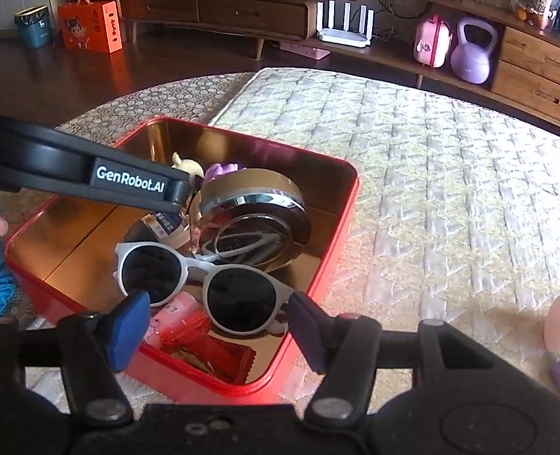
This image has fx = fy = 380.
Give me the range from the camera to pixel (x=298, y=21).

Approx. 154 cm

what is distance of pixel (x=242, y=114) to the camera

Approx. 43 cm

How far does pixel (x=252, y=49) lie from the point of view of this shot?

Approx. 186 cm

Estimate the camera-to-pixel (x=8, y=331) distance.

Approx. 7 cm

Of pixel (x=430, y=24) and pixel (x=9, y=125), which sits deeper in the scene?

Pixel (x=430, y=24)

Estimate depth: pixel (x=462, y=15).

Approx. 128 cm

